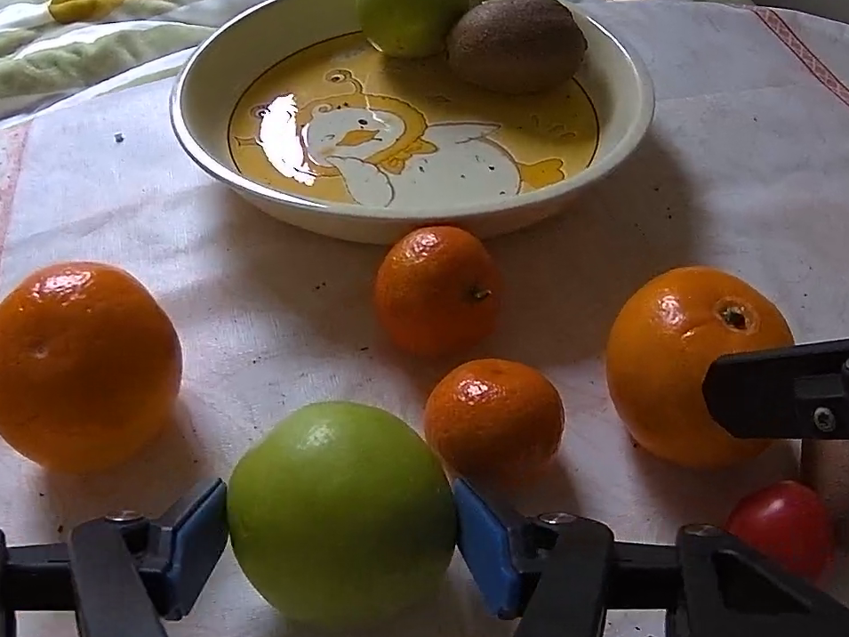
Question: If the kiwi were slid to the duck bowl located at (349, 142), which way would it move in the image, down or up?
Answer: down

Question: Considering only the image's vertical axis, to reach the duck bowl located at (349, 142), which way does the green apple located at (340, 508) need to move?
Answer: up

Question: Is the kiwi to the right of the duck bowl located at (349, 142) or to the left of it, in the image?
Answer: right

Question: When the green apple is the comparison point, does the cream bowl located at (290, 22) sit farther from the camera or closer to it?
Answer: farther

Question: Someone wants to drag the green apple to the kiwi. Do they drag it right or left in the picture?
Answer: right

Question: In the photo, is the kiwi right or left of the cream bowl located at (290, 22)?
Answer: right

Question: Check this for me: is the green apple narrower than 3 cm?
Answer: no

